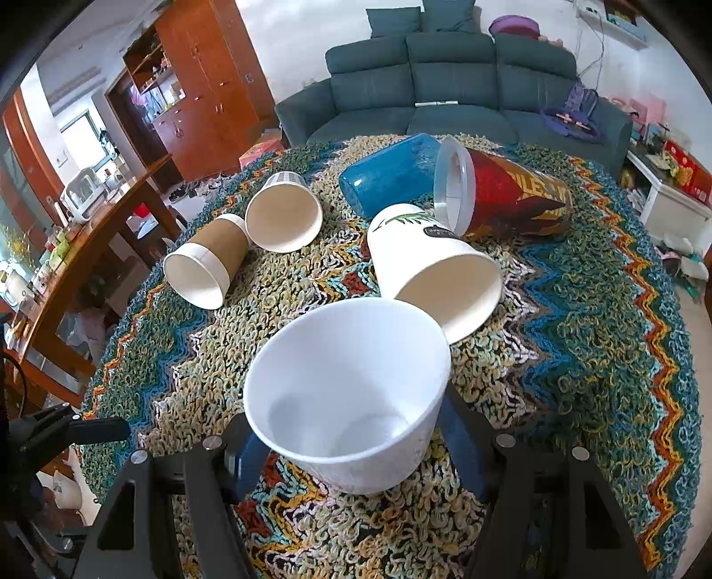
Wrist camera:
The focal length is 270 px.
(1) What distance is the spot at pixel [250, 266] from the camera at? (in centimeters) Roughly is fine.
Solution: 26 cm
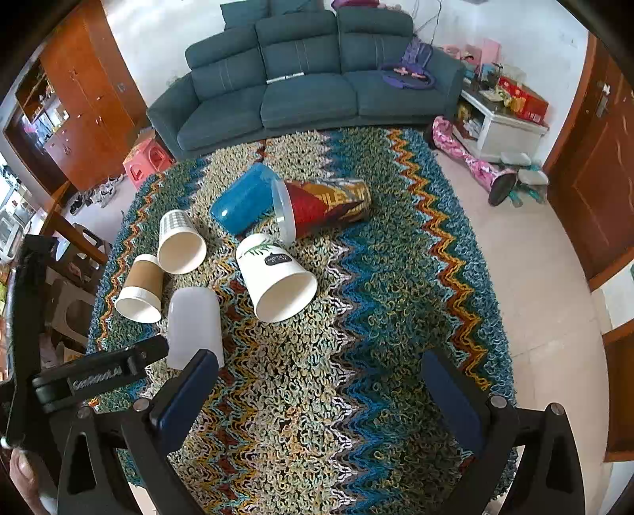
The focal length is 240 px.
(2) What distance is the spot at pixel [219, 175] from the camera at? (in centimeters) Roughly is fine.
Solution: 41 cm
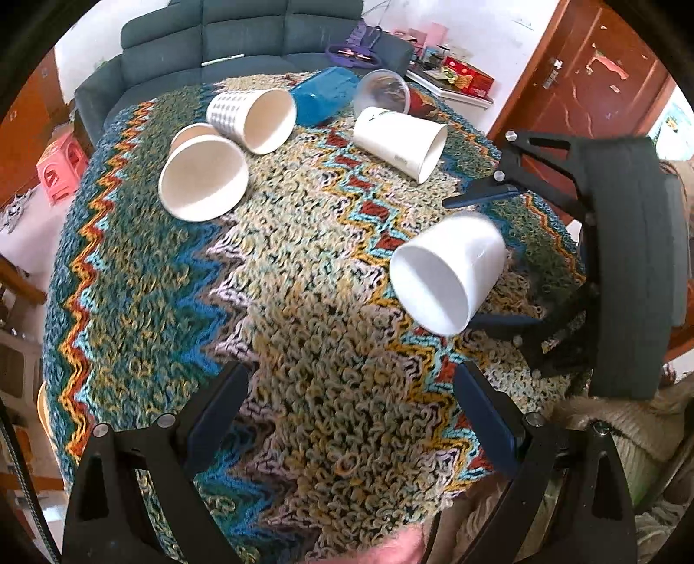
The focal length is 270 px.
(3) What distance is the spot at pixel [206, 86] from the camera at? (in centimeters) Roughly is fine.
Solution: 32 cm
